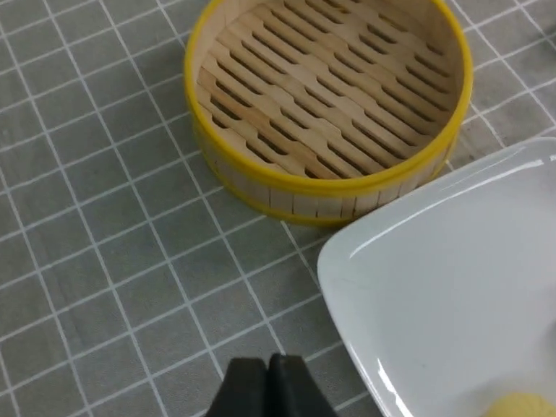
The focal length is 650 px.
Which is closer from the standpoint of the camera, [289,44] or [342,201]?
[342,201]

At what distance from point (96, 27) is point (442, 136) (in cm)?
34.9

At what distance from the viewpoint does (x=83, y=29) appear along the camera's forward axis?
0.626 metres

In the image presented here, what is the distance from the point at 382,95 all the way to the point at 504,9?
17.5 cm

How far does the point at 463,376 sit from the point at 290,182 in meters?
0.183

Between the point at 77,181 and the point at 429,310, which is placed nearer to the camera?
the point at 429,310

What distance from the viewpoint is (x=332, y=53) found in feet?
1.841

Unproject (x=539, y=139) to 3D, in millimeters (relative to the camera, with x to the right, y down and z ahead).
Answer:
(204, -54, 531)

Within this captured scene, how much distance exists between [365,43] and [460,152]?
0.123 metres

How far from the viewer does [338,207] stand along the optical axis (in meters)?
0.491

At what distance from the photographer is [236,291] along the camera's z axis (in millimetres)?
506

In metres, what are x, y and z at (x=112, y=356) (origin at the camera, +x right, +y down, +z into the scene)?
(-0.125, 0.112, 0.485)

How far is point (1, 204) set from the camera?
544 millimetres

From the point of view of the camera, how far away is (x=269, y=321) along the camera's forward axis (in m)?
0.495

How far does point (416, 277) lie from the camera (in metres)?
0.496

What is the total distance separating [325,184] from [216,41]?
179mm

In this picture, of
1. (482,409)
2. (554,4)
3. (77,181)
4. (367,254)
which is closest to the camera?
(482,409)

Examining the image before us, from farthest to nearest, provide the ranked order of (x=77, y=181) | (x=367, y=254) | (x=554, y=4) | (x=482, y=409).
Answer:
(x=554, y=4) > (x=77, y=181) > (x=367, y=254) > (x=482, y=409)

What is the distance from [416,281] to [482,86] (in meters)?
0.199

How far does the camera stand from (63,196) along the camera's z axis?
0.546 meters

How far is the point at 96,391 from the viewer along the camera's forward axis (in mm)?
473

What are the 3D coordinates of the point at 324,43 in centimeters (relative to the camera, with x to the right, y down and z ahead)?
(3.9, -14.1, 56.5)
